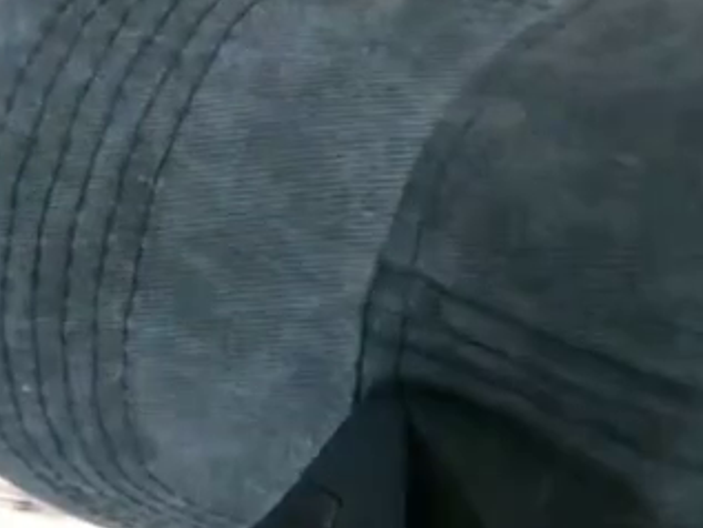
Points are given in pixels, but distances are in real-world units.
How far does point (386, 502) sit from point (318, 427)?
0.131ft

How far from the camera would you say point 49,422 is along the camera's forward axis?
0.12m

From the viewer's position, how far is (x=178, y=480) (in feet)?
0.38

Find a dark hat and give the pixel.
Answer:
[497, 245]

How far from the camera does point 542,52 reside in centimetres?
10.1

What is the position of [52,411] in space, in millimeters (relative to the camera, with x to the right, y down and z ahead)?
(-50, 24, 115)

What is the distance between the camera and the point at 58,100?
0.11 meters

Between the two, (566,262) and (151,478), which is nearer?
(566,262)

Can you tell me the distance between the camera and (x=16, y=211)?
10.9cm

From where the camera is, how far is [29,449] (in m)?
0.12

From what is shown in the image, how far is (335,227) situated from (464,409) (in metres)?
0.03

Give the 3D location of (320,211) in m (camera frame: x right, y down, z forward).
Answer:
(-0.005, -0.007, 0.104)

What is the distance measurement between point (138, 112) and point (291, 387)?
0.05 meters

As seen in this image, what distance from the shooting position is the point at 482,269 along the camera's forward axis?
0.318 ft

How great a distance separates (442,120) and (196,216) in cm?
3.9

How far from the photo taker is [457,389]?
9.7cm
